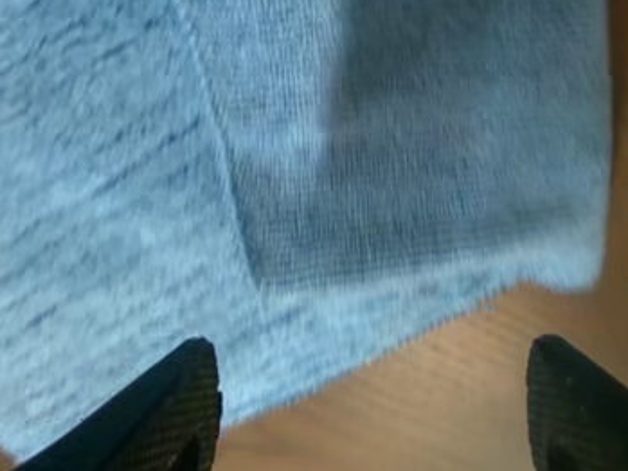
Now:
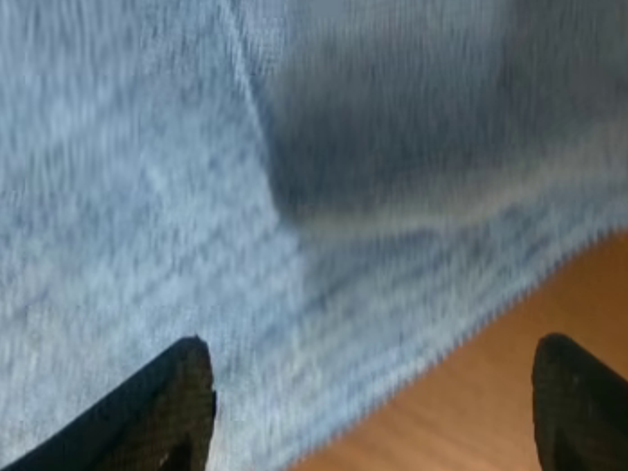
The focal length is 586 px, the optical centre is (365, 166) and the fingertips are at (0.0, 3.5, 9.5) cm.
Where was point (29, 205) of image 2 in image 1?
[36, 252]
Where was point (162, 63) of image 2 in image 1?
[151, 154]
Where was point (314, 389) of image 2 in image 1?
[278, 372]
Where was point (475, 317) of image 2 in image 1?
[420, 328]
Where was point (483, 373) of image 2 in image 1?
[423, 357]
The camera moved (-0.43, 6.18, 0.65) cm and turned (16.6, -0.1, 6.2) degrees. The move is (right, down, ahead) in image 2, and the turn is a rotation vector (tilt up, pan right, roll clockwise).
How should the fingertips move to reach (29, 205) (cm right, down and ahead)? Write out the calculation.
In image 1: (36, 252)
Lens distortion: small
Without the rotation = (36, 252) rotated by (-16.6, 0.1, -6.2) degrees = (26, 479)
Disparity in y = 479 - 205 = 274 px
Pixels from centre = 479 - 166 = 313 px
Depth = (focal length · move down - pixels from centre · move ahead) / disparity = (586 · 6.18 - 313 · 0.65) / 274 = (3621.48 - 203.45) / 274 = 3418.03 / 274 = 12.5 cm
Right of the camera = (x - centre x) · depth / focal length = (29 - 365) · 12.5 / 586 = -7.2 cm
Down from the camera = (y - centre y) · depth / focal length = (205 - 166) · 12.5 / 586 = 0.8 cm
Offset = (right, down, depth) - fingertips = (-7.2, 0.8, 12.5) - (0.0, 3.5, 9.5) = (-7.2, -2.7, 3.0) cm
Between the fingers? no
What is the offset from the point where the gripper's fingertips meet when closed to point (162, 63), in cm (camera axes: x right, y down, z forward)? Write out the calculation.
In image 1: (151, 154)
Lens distortion: small
Without the rotation = (151, 154) rotated by (-16.6, 0.1, -6.2) degrees = (152, 352)
Disparity in y = 352 - 63 = 289 px
Pixels from centre = 352 - 166 = 186 px
Depth = (focal length · move down - pixels from centre · move ahead) / disparity = (586 · 6.18 - 186 · 0.65) / 289 = (3621.48 - 120.9) / 289 = 3500.58 / 289 = 12.1 cm
Right of the camera = (x - centre x) · depth / focal length = (162 - 365) · 12.1 / 586 = -4.2 cm
Down from the camera = (y - centre y) · depth / focal length = (63 - 166) · 12.1 / 586 = -2.1 cm
Offset = (right, down, depth) - fingertips = (-4.2, -2.1, 12.1) - (0.0, 3.5, 9.5) = (-4.2, -5.6, 2.6) cm
Between the fingers? no
